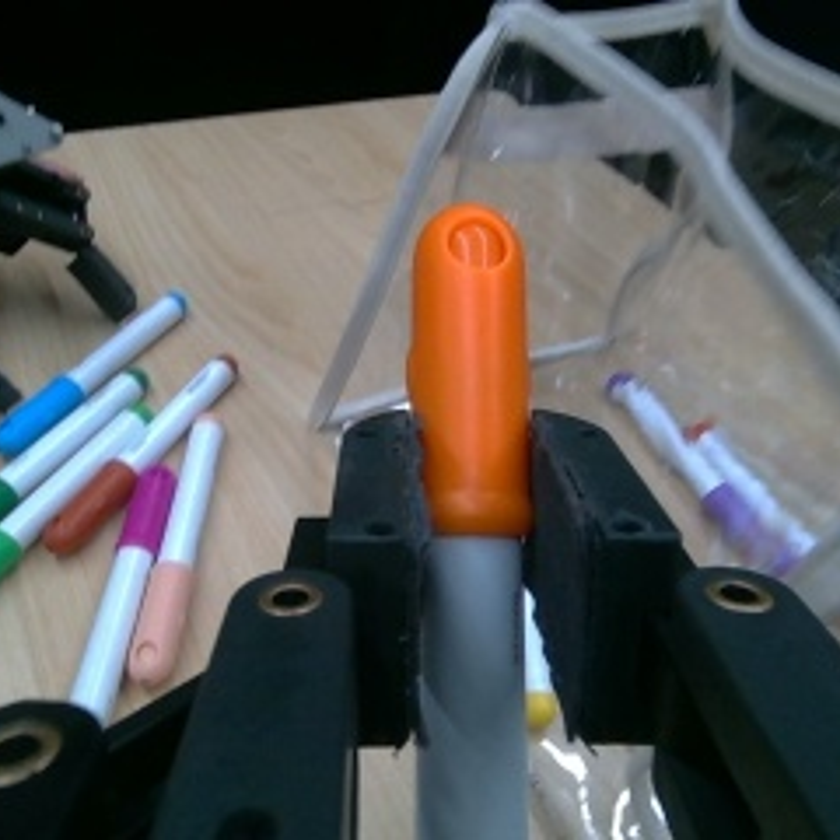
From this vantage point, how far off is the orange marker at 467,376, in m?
0.114 meters
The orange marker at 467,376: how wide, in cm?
1.9 centimeters
